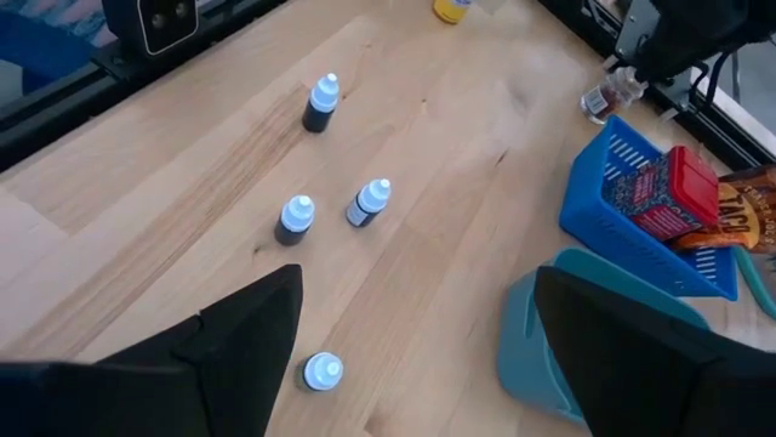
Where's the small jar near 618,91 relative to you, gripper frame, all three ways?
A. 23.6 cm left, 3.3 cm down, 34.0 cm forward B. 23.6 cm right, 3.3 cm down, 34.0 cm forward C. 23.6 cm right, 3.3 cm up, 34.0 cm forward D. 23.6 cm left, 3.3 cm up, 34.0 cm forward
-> C.
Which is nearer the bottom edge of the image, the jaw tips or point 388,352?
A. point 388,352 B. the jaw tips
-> A.
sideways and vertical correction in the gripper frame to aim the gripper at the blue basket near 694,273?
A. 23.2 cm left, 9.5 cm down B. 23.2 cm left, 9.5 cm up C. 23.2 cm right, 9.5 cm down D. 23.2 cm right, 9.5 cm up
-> C.
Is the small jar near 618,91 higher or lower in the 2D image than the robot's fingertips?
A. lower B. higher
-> B.
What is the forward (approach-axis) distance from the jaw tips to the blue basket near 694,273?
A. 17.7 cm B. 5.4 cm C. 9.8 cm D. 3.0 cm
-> A.
